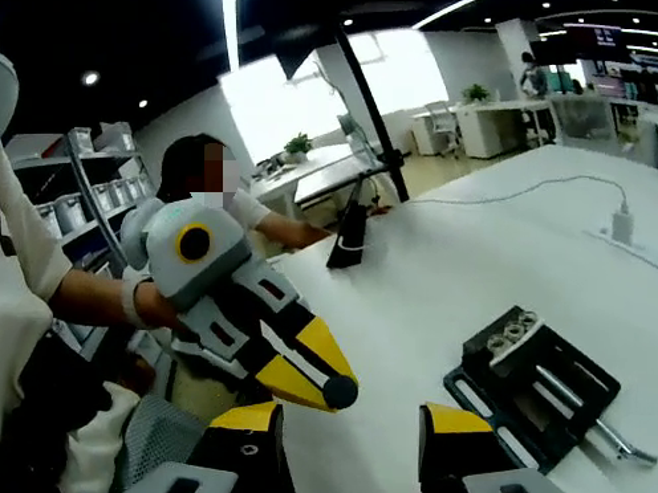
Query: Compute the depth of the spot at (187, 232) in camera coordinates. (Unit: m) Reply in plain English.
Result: The distance from the camera to the spot at (187, 232) is 0.16 m.
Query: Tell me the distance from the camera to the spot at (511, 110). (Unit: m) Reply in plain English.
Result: In camera coordinates, the spot at (511, 110) has a depth of 3.05 m.
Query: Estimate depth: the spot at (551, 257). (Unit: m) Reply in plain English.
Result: Looking through the camera, the spot at (551, 257) is about 0.34 m away.
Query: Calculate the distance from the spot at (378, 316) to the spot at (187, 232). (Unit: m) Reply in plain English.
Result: The estimated distance from the spot at (187, 232) to the spot at (378, 316) is 0.30 m.
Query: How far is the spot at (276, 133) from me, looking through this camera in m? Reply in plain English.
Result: The spot at (276, 133) sits 3.97 m from the camera.
